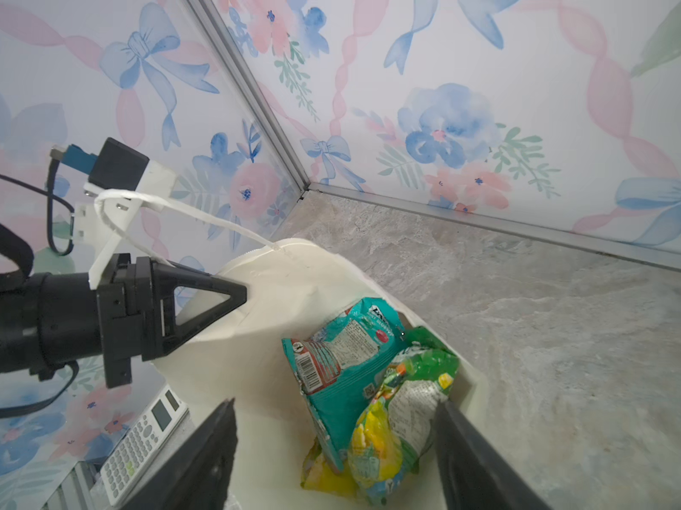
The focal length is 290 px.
Where along the depth axis is the surface at x=88, y=25, counting from the camera? -> 41.5 cm
Estimate how far from the lens the surface at x=107, y=116 is. -> 45.5 cm
Estimate the distance between the camera and the surface at x=244, y=335. -> 27.4 cm
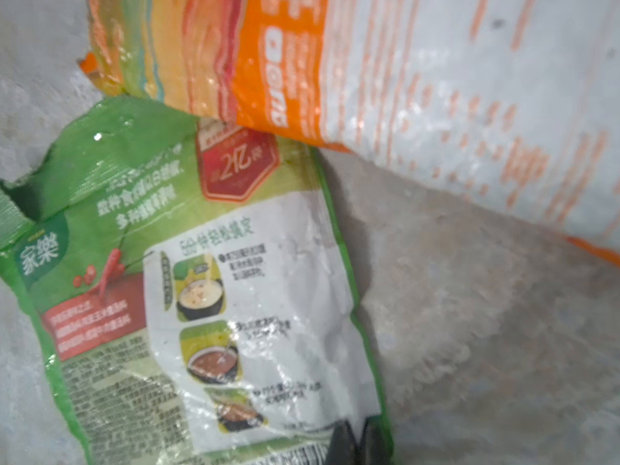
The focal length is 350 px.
Where along the depth axis is the surface at x=216, y=37, counting from the camera? -> 7.4 cm
Estimate how far from the lens the surface at x=178, y=211 is. -> 10.2 cm
Estimate the distance between the camera and the surface at x=483, y=433. -> 8.3 cm
